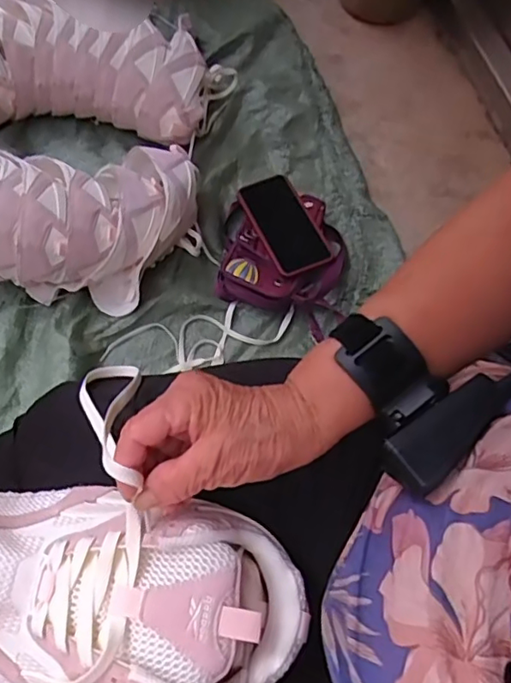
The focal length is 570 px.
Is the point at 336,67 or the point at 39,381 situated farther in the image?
the point at 336,67

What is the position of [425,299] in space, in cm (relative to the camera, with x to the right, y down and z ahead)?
(8.8, -2.2, 31.6)

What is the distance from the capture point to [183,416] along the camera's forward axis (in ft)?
1.00

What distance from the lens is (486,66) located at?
107.0 cm

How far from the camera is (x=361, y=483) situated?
1.294 ft

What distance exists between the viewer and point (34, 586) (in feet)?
1.03

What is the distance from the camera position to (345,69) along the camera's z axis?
1.03 meters

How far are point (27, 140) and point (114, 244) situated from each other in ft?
0.99

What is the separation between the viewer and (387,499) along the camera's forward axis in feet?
1.18

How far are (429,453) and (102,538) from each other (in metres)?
0.19

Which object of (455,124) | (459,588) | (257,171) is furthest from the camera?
(455,124)

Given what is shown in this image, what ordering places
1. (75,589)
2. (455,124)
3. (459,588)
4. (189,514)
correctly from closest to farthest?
1. (459,588)
2. (75,589)
3. (189,514)
4. (455,124)

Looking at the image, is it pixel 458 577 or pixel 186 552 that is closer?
pixel 458 577

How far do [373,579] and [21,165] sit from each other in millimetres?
630

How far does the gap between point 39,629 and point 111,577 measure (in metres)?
0.05

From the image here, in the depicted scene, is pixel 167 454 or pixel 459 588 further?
pixel 167 454

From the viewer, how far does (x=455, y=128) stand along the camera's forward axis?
104.6 centimetres

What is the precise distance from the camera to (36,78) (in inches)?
31.63

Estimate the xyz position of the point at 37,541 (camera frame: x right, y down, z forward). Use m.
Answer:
(-0.133, 0.122, 0.333)

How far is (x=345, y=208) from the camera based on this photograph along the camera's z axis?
90.9cm

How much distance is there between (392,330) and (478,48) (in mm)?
1009

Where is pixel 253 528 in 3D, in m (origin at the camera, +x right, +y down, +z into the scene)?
(-0.002, 0.120, 0.366)

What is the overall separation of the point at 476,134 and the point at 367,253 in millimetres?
356
